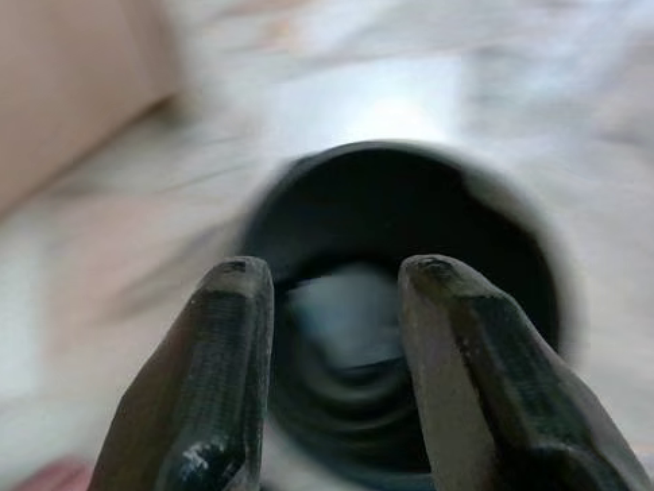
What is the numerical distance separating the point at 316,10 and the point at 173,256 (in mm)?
469

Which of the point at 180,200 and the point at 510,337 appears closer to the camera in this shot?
the point at 510,337

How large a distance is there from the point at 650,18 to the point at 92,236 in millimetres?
972

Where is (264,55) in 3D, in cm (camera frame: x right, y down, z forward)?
(-9.9, -30.3, 86.3)

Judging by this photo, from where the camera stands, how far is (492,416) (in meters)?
0.06

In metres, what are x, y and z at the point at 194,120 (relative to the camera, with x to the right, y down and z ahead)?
(-0.203, -0.192, 0.828)

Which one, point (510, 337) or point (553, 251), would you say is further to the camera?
point (553, 251)

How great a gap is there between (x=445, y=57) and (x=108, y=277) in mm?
621

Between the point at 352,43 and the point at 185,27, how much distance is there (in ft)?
0.90

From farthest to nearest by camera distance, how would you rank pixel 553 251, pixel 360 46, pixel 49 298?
pixel 360 46 → pixel 49 298 → pixel 553 251

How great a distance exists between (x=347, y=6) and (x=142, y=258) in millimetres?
529

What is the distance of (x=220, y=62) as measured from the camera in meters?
0.85

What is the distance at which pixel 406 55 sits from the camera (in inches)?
34.64

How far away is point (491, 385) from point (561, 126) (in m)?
0.90

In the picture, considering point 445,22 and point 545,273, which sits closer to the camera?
point 545,273

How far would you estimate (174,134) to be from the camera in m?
0.82

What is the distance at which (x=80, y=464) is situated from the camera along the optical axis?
0.69 meters

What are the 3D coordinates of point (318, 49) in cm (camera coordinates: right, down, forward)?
(-1.3, -31.5, 87.3)

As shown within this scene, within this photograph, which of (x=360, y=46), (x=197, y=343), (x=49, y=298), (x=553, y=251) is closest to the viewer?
(x=197, y=343)

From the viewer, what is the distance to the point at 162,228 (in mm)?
783

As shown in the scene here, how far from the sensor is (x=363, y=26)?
89.3cm

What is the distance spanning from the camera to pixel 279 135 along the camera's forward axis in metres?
0.83

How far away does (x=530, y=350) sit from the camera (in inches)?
2.62
